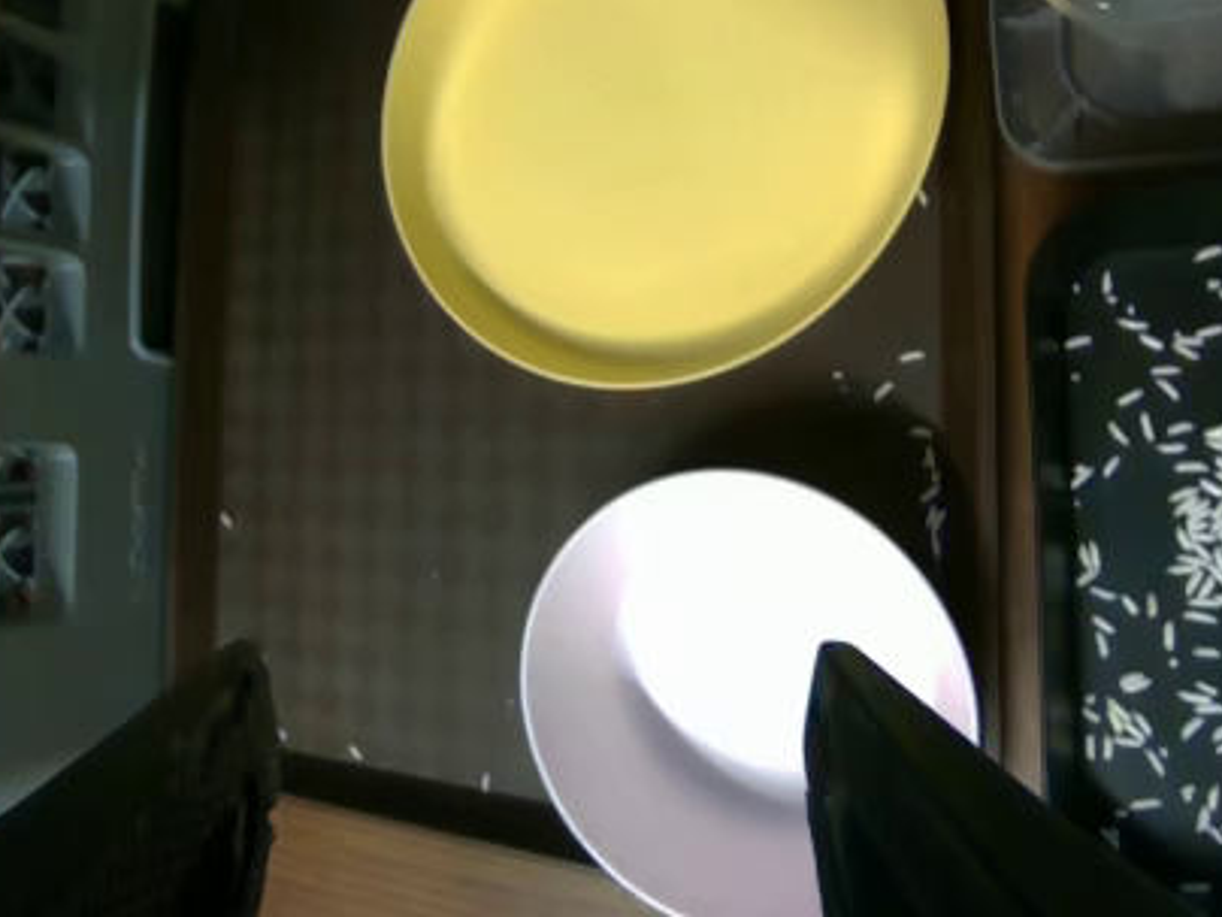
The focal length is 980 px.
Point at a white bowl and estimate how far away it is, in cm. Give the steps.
Location: (724, 570)
Edges: (586, 846), (872, 526)
Size in the image = sqrt((872 - 586)^2 + (846 - 526)^2) = 429 px
Real size: about 12.3 cm
Distance = focal length * real size / size in the image = 980 * 12.3 / 429 = 28.1 cm
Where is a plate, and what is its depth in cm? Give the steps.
Location: (669, 83)
Edges: (385, 107), (942, 107)
Size in the image = 942 - 385 = 557 px
Real size: about 18.5 cm
Distance = focal length * real size / size in the image = 980 * 18.5 / 557 = 32.5 cm
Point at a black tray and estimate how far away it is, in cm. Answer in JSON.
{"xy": [1138, 237], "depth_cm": 26.0}
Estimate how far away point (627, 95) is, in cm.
32.9
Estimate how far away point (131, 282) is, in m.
0.385
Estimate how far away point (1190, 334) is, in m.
0.254
